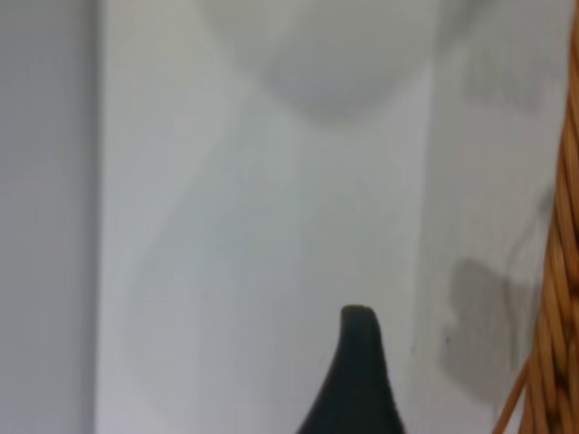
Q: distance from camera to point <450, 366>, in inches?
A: 9.6 in.
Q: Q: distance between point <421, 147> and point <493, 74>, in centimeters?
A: 4.1 cm.
